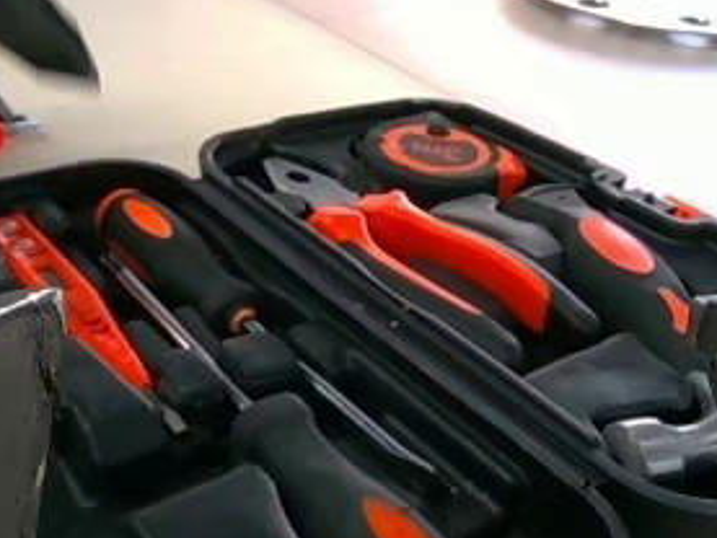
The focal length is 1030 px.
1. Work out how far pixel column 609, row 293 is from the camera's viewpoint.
12.8in or so.
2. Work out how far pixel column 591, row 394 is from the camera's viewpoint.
10.8in or so.
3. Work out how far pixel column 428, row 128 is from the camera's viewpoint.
16.8in or so.
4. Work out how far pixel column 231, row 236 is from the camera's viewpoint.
13.1in or so.
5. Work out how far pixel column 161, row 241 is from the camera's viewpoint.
12.6in or so.
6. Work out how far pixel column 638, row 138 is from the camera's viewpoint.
20.2in or so.
